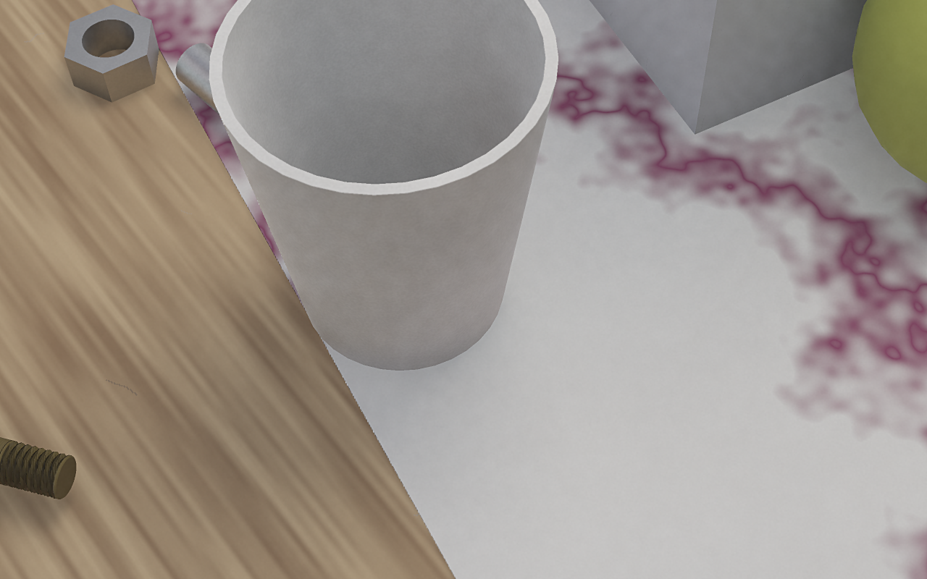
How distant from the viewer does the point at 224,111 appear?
1.151ft

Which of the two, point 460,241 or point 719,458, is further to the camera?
point 719,458

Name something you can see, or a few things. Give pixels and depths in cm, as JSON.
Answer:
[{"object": "cup", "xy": [387, 126], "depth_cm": 42.5}, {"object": "bolt", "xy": [36, 469], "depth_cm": 38.8}]

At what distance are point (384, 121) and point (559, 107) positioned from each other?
0.239ft

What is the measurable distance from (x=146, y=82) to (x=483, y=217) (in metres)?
0.166

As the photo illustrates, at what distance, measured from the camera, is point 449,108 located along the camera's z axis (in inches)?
16.38

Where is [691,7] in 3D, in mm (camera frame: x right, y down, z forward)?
(65, -80, 436)

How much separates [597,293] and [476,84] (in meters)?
0.072

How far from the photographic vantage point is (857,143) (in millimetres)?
464

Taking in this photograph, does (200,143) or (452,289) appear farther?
(200,143)

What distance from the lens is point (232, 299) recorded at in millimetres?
436

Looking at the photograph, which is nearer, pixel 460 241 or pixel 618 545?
pixel 460 241

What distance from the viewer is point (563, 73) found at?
482mm

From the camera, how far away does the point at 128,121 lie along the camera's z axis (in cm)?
47.5

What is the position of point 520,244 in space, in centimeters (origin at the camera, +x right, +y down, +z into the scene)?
(1.7, -1.3, 44.4)

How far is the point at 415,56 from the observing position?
0.407m

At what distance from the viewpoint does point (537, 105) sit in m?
0.350
